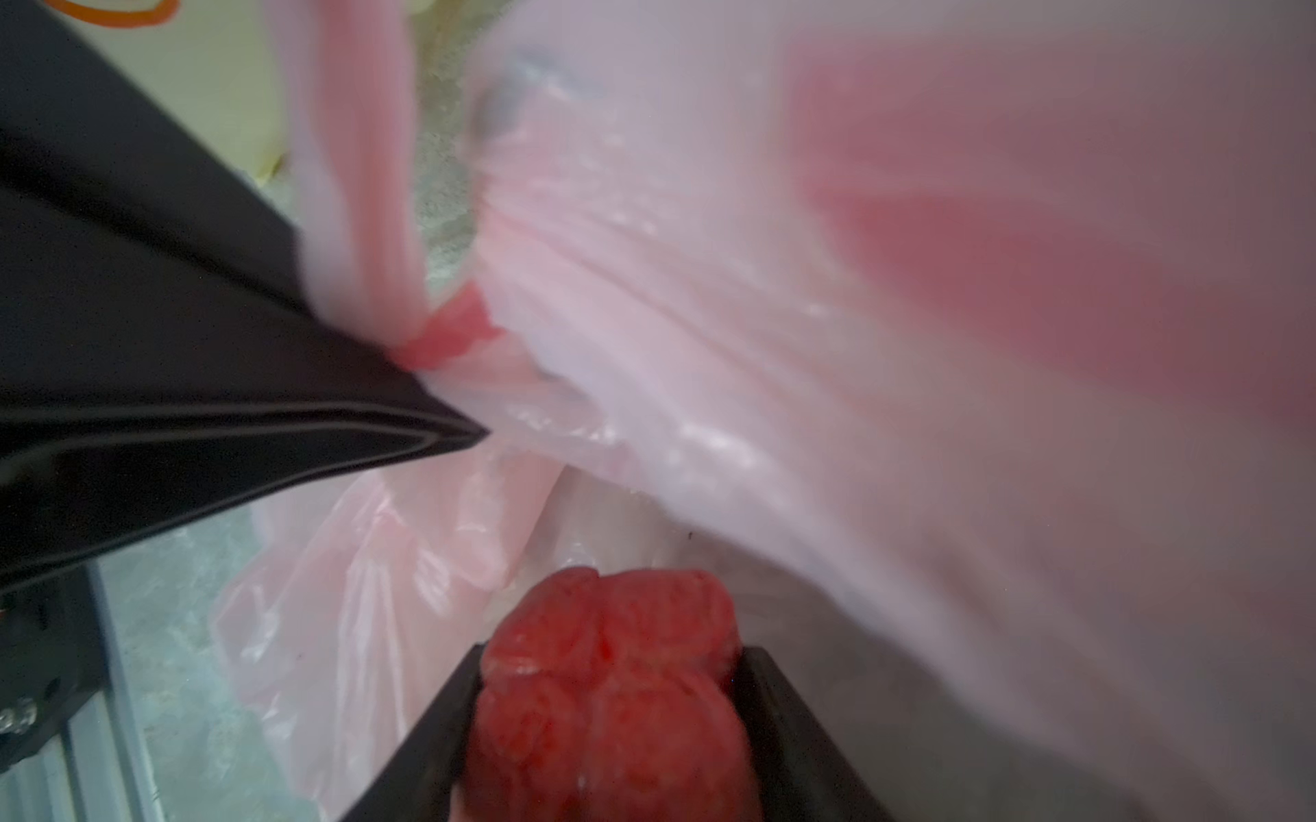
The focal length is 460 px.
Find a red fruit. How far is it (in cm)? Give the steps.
Location: (669, 612)
Edges: (602, 625), (737, 629)
Span in pixels = sqrt((737 - 602)^2 + (629 - 625)^2) = 135 px
Real span ≈ 2.6 cm
Distance from the camera = focal length * real span / span in pixels = 460 * 2.6 / 135 = 8.9 cm
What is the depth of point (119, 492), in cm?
7.1
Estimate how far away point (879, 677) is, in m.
0.129
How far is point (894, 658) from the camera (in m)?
0.129
